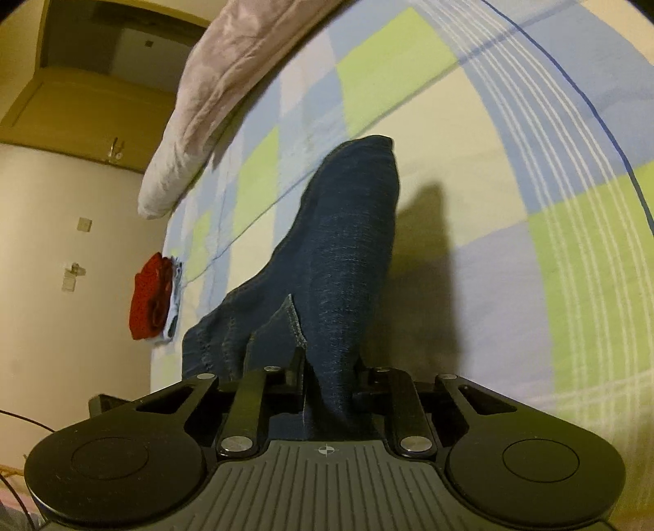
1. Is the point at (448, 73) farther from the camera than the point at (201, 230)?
Nope
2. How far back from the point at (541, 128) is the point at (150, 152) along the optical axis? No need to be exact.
1633mm, approximately.
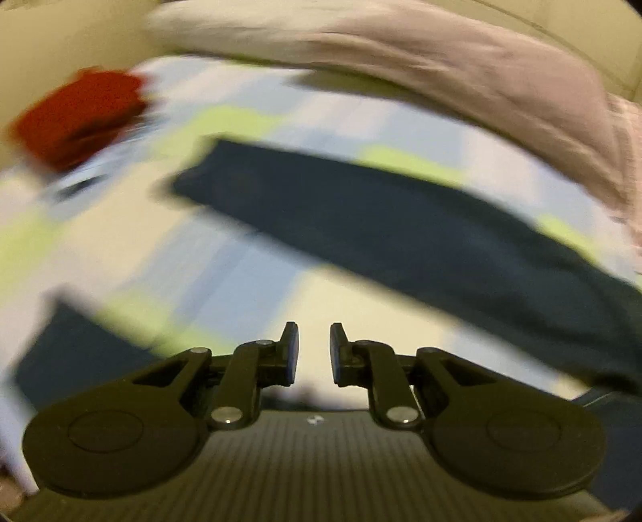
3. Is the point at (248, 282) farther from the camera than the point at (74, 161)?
Nope
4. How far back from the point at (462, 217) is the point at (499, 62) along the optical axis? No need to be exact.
60mm, approximately.
